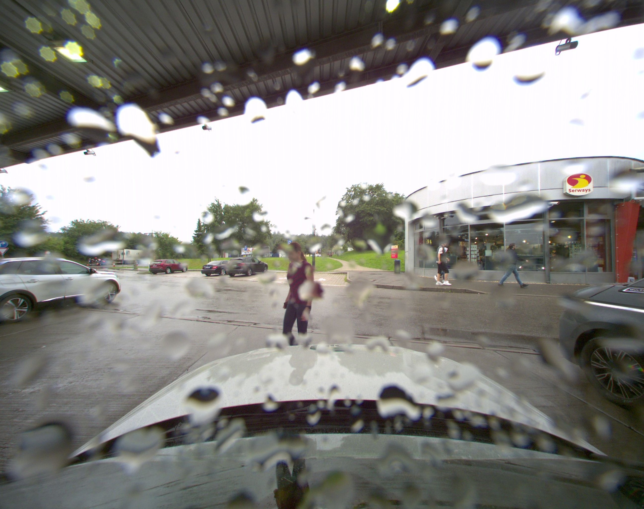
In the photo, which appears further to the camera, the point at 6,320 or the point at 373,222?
the point at 373,222

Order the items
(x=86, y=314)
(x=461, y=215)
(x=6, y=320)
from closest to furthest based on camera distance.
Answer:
(x=6, y=320) → (x=86, y=314) → (x=461, y=215)

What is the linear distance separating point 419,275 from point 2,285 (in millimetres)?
16973

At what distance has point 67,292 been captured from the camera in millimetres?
6983

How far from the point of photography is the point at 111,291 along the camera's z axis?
8557 mm

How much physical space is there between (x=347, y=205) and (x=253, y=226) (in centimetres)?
2187

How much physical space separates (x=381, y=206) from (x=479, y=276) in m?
30.7

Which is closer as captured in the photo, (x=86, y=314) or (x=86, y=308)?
(x=86, y=314)

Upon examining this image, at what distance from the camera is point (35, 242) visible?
43185mm

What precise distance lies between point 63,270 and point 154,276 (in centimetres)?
1879

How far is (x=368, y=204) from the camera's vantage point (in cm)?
4164

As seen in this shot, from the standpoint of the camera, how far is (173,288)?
12111 millimetres

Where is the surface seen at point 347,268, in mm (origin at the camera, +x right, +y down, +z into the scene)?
(2024, 1451, 23061)

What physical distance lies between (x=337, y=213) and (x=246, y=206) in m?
21.0

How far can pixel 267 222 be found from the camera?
55819mm

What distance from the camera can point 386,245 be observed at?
4159 centimetres

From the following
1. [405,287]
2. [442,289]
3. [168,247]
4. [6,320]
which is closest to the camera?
[6,320]

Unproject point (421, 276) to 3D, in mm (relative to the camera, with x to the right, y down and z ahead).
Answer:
(5712, 1417, 14461)

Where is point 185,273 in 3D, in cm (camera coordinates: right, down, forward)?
(-1604, 233, 2747)

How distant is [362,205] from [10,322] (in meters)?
40.1

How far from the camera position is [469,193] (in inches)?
485

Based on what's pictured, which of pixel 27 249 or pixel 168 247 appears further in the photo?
pixel 168 247

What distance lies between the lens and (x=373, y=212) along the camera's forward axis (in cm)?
4060
